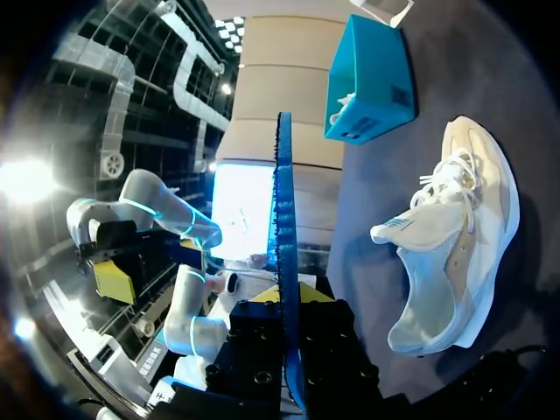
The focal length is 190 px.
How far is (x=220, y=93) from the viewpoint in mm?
4994

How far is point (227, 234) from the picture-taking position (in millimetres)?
1893

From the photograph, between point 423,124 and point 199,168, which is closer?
point 423,124

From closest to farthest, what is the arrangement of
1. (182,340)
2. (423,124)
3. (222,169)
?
(423,124), (182,340), (222,169)

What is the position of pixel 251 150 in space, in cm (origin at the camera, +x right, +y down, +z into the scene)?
(-45.0, -71.1, 191.5)

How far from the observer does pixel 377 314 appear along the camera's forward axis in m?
0.372

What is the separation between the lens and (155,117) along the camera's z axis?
3518mm

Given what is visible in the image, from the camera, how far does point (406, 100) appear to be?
271 millimetres

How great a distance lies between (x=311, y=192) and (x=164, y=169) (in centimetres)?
500.8

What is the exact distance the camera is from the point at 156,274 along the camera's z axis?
4.822 metres

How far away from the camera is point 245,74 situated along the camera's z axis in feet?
6.137

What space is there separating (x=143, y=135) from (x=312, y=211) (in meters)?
4.870

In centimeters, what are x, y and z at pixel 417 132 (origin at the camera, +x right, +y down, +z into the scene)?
(25.3, -16.7, 28.1)

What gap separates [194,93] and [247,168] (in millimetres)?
5064

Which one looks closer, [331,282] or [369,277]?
[369,277]

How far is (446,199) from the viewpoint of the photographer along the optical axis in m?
0.122

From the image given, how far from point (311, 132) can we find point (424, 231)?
7.144 feet
